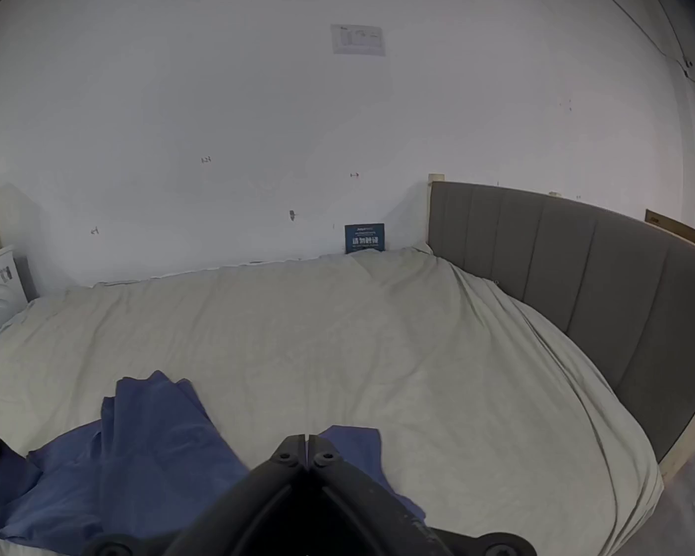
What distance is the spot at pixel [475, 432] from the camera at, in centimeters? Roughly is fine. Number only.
33

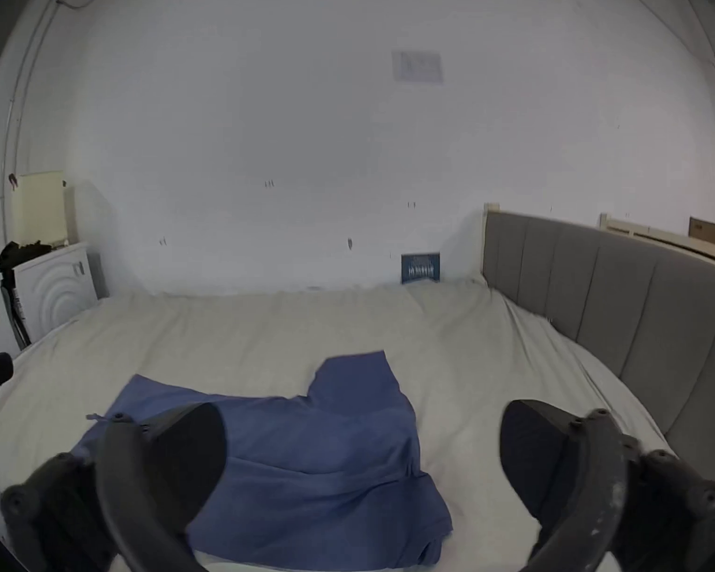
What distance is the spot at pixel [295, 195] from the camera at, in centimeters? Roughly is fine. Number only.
107

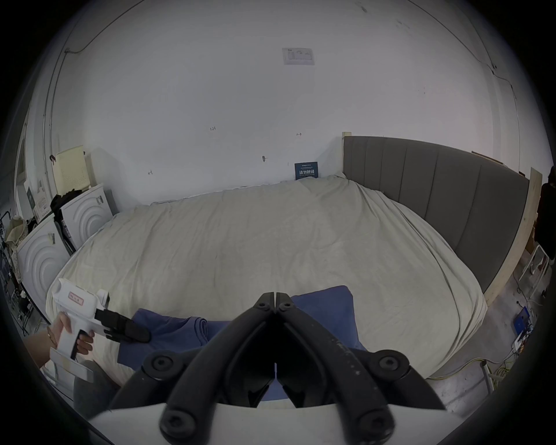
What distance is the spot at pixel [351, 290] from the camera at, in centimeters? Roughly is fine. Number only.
31

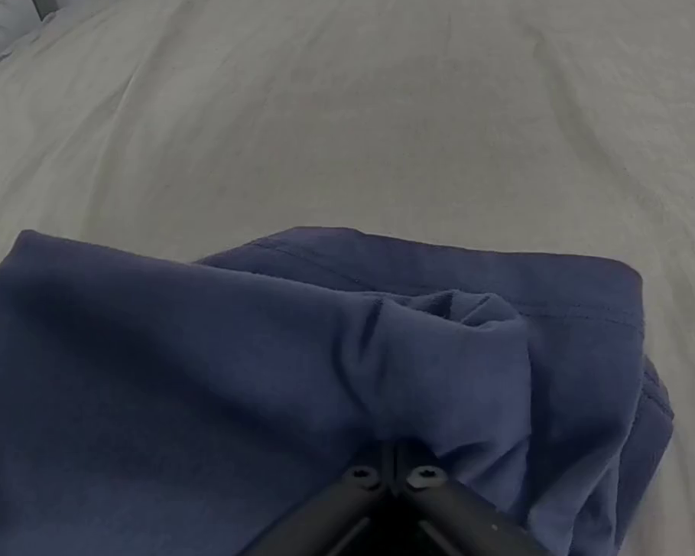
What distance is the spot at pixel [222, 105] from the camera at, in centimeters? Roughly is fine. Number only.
26

